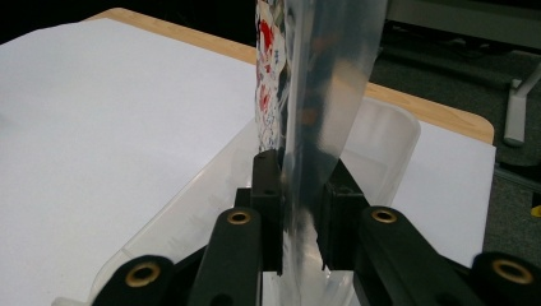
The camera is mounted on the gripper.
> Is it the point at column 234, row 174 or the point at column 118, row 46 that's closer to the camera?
point at column 234, row 174
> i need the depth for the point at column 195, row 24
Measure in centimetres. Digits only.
152.9
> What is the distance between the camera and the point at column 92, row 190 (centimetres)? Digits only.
28.6
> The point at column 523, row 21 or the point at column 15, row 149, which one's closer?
point at column 15, row 149
